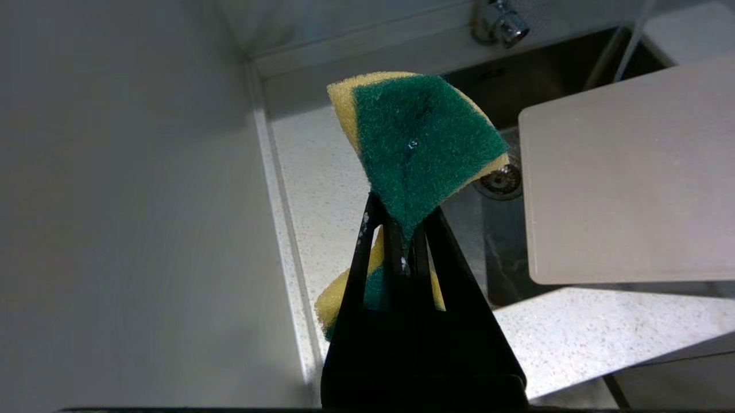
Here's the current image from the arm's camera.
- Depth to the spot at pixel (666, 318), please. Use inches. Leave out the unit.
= 16.3
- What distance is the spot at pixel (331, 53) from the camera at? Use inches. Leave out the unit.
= 26.1
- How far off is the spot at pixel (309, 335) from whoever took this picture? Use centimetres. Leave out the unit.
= 44.6
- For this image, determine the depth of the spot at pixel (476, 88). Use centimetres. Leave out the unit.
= 71.1
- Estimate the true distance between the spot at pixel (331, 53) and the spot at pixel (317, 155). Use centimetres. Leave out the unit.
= 21.5
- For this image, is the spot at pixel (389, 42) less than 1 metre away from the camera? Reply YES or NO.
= YES
